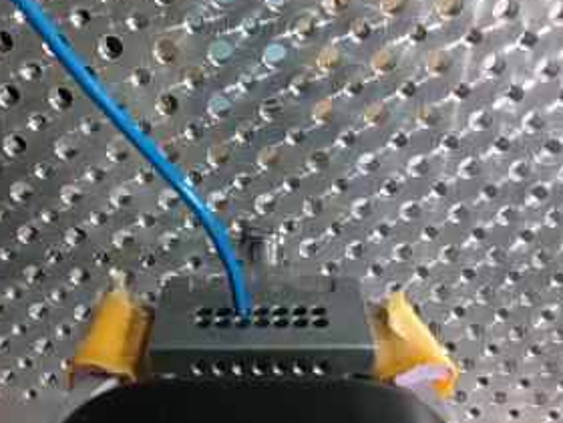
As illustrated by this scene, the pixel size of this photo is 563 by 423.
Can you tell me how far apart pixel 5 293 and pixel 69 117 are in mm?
91

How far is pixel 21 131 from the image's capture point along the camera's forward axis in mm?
234

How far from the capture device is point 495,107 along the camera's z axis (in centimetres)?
23.9

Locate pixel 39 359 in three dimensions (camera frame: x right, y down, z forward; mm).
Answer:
(-117, 71, 284)

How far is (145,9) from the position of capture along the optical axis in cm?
21.6

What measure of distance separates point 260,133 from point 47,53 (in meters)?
0.085

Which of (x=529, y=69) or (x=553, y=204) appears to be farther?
(x=553, y=204)

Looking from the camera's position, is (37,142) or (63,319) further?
(63,319)

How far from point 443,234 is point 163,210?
0.119 meters

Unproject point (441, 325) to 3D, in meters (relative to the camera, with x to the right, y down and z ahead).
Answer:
(0.074, 0.053, 0.284)

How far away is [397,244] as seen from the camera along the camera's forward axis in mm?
265

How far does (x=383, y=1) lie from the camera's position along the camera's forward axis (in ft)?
0.720

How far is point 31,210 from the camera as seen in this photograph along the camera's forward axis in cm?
24.9

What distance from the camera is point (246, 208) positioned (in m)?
0.253

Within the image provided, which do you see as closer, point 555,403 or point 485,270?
point 485,270

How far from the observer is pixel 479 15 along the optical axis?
0.223m

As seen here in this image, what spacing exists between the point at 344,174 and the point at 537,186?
0.079 metres

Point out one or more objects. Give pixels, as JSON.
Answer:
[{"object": "connector", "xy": [260, 321]}]
